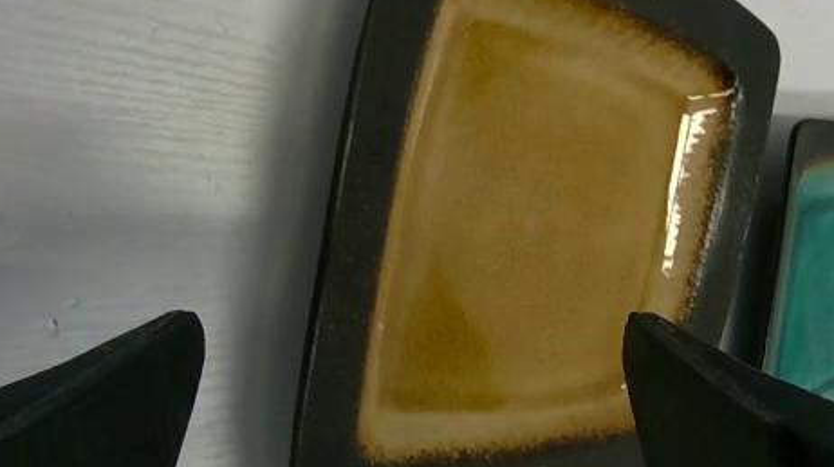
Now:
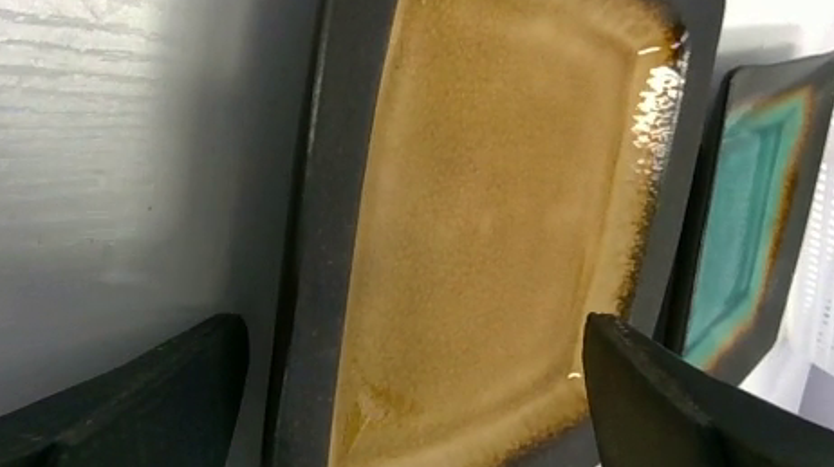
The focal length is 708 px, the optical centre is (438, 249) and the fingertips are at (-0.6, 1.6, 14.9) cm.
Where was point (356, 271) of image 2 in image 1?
[398, 239]
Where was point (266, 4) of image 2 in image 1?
[342, 29]
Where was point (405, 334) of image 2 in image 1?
[447, 304]
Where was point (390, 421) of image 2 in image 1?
[431, 375]
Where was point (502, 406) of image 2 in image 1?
[548, 398]
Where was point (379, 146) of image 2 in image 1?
[425, 142]
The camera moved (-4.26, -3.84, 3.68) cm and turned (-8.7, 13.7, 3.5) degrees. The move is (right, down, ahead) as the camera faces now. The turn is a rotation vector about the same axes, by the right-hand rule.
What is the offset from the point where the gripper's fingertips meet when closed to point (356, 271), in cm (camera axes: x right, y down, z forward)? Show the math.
Match in image 1: (398, 239)
Lens distortion: small
Corrected for the turn = (398, 239) rotated by (8.7, -13.7, -3.5) degrees = (216, 135)
Parallax in x = 216 - 356 = -140 px
Pixels from centre = 216 - 438 = -222 px
Depth = (focal length * move right - pixels from centre * move ahead) / parallax = (708 * (-4.26) - (-222) * 3.68) / (-140) = (-3016.08 - (-816.96)) / (-140) = -2199.12 / (-140) = 15.7 cm
Right of the camera = (x - centre x) * depth / focal length = (356 - 438) * 15.7 / 708 = -1.8 cm
Down from the camera = (y - centre y) * depth / focal length = (271 - 249) * 15.7 / 708 = 0.5 cm
From the fingertips = (right, down, depth) - fingertips = (-1.8, 0.5, 15.7) - (-0.6, 1.6, 14.9) = (-1.2, -1.1, 0.8) cm
Between the fingers? maybe
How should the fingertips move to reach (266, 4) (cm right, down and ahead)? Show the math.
Match in image 1: (342, 29)
Lens distortion: small
Corrected for the turn = (342, 29) rotated by (8.7, -13.7, -3.5) degrees = (128, -104)
Parallax in x = 128 - 266 = -138 px
Pixels from centre = 128 - 438 = -310 px
Depth = (focal length * move right - pixels from centre * move ahead) / parallax = (708 * (-4.26) - (-310) * 3.68) / (-138) = (-3016.08 - (-1140.8)) / (-138) = -1875.28 / (-138) = 13.6 cm
Right of the camera = (x - centre x) * depth / focal length = (266 - 438) * 13.6 / 708 = -3.3 cm
Down from the camera = (y - centre y) * depth / focal length = (4 - 249) * 13.6 / 708 = -4.7 cm
From the fingertips = (right, down, depth) - fingertips = (-3.3, -4.7, 13.6) - (-0.6, 1.6, 14.9) = (-2.7, -6.3, -1.3) cm
Between the fingers? no
